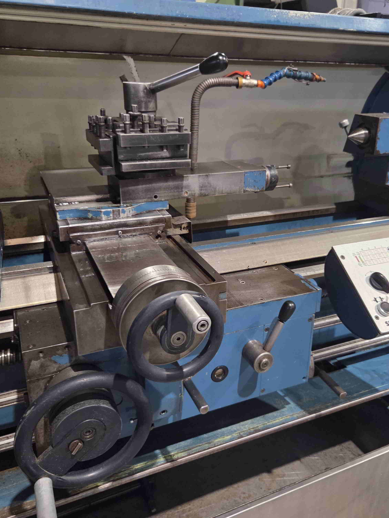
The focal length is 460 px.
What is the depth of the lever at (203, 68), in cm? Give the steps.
Endpoints: (151, 92), (227, 57)
Real size ≈ 16.7 cm
Size in the image = √((227 - 151)² + (92 - 57)²) = 84 px
Distance from the camera = focal length · real size / size in the image = 460 · 16.7 / 84 = 91.5 cm
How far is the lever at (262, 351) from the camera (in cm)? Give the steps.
Endpoints: (295, 305), (245, 360)
Real size ≈ 14.4 cm
Size in the image = √((295 - 245)² + (360 - 305)²) = 74 px
Distance from the camera = focal length · real size / size in the image = 460 · 14.4 / 74 = 89.5 cm
